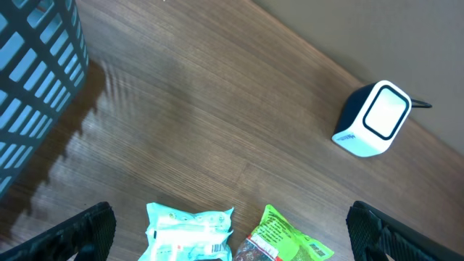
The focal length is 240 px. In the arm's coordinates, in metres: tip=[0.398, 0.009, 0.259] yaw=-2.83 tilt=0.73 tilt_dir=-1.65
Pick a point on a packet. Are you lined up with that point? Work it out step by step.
Packet: at (187, 235)
Where the gripper would land if it went straight down: (173, 189)
Error right in the image ~ 0.019 m
Error up in the image ~ -0.060 m
Image right, in the arm's axes = (cos(yaw), sin(yaw)) = (cos(-2.83), sin(-2.83)) = (-0.952, -0.307)
Image up, in the arm's axes = (-sin(yaw), cos(yaw)) = (0.307, -0.952)
Move = error right * image right + error up * image up = 0.019 * (-0.952, -0.307) + (-0.060) * (0.307, -0.952) = (-0.037, 0.051) m
Goal = tip + move = (0.398, 0.009) + (-0.037, 0.051) = (0.361, 0.060) m
Distance to move = sqrt((-0.037)**2 + 0.051**2) = 0.063 m
Lined up (within 0.02 m)? 0.063 >= 0.02, so no
